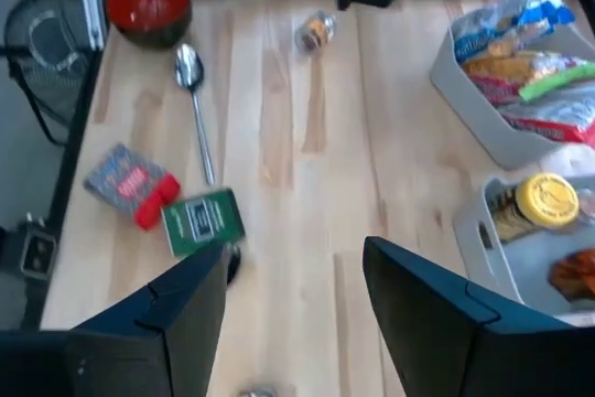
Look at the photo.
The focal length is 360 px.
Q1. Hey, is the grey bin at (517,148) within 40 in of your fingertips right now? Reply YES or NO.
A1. YES

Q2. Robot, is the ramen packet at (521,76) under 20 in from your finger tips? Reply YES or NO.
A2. YES

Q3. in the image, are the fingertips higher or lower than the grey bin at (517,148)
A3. lower

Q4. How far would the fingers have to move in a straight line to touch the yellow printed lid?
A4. 12 in

